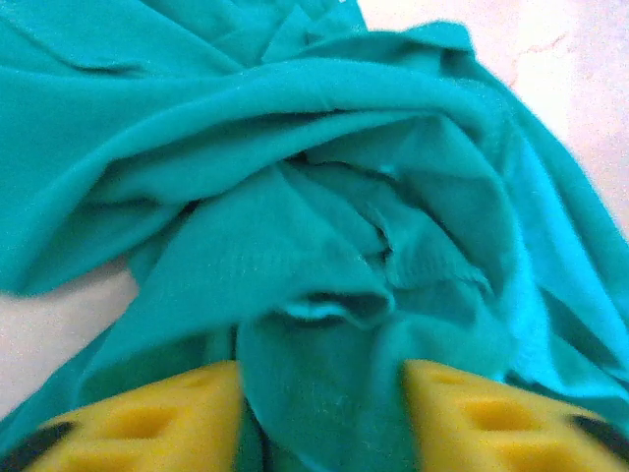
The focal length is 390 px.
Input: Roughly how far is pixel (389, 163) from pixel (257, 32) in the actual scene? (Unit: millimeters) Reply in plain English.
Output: The segment joining pixel (389, 163) and pixel (257, 32) has a length of 86 millimeters.
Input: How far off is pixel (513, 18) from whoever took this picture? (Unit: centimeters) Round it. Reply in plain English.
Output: The camera is separated from pixel (513, 18) by 24 centimeters.
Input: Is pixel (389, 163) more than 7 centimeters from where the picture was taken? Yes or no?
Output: Yes.
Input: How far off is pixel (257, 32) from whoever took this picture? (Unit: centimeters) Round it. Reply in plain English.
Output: The distance from the camera to pixel (257, 32) is 15 centimeters.
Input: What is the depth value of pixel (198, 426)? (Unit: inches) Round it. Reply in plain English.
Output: Pixel (198, 426) has a depth from the camera of 3 inches.
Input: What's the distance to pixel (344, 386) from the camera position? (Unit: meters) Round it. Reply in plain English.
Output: Pixel (344, 386) is at a depth of 0.09 meters.
